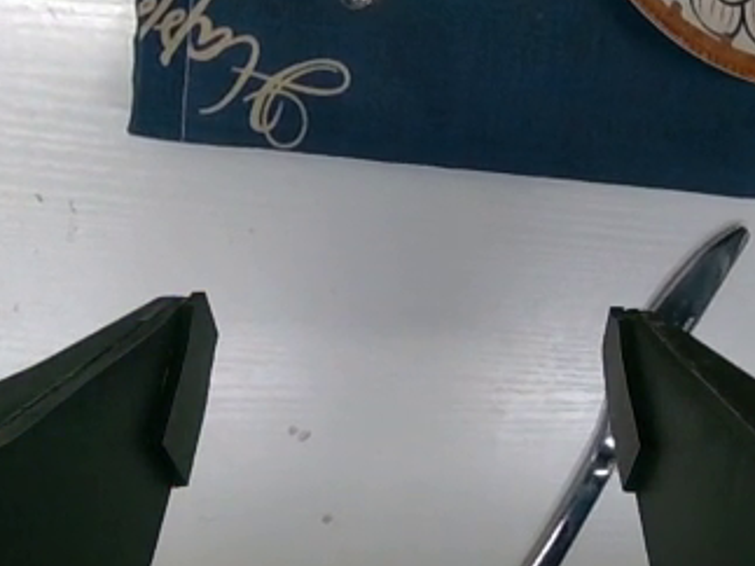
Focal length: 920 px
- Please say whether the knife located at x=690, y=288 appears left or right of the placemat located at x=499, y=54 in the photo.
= right
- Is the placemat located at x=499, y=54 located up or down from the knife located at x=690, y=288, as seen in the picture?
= up
